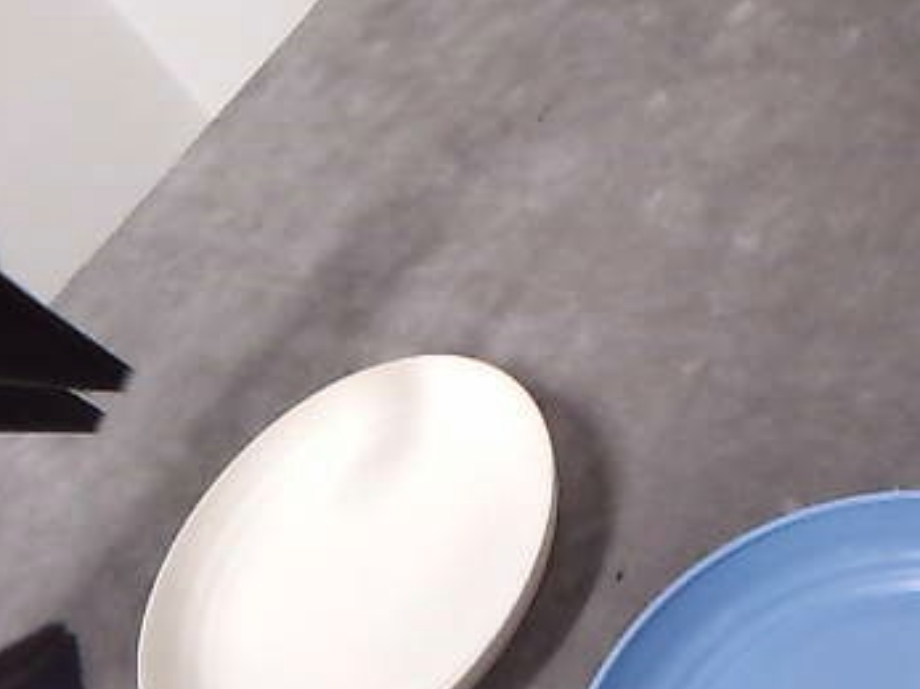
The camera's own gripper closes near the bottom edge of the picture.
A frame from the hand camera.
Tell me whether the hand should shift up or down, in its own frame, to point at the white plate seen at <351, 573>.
down

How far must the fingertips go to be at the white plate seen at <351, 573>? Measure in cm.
roughly 39 cm

